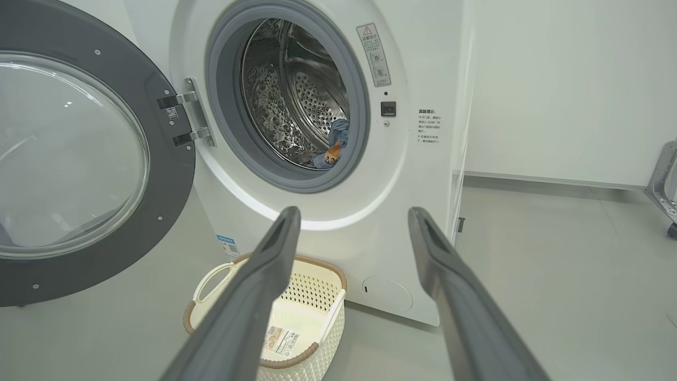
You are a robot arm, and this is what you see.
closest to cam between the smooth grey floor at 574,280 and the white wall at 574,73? smooth grey floor
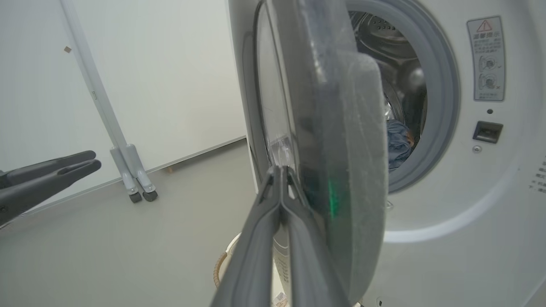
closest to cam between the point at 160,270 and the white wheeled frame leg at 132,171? point at 160,270
